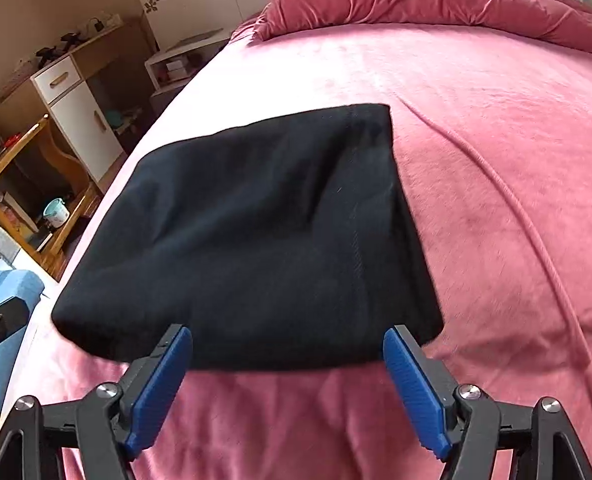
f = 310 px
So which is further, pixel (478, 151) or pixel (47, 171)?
pixel (47, 171)

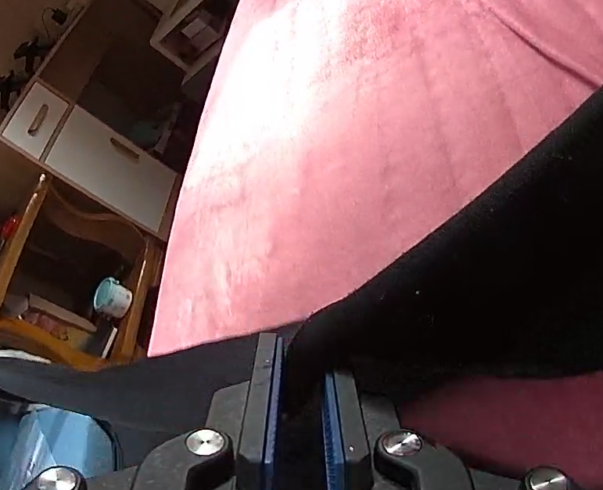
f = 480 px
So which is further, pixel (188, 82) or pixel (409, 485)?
pixel (188, 82)

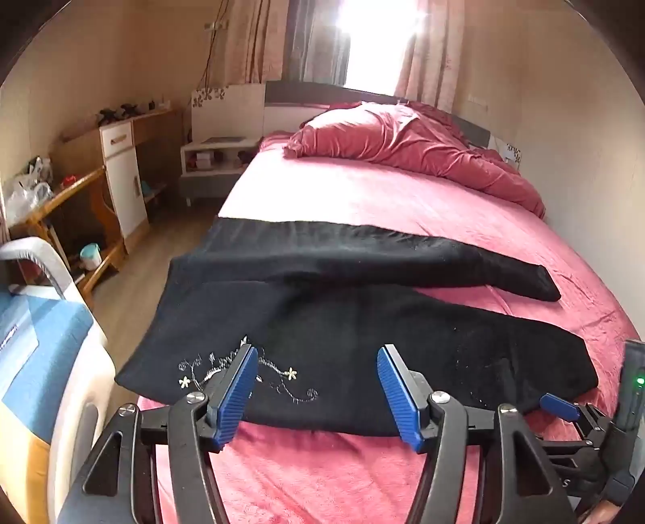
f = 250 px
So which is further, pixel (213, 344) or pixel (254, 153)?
pixel (254, 153)

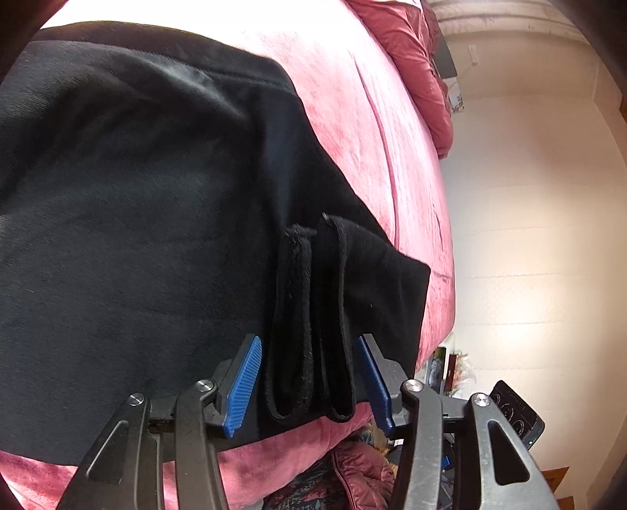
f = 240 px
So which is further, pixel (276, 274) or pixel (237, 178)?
pixel (276, 274)

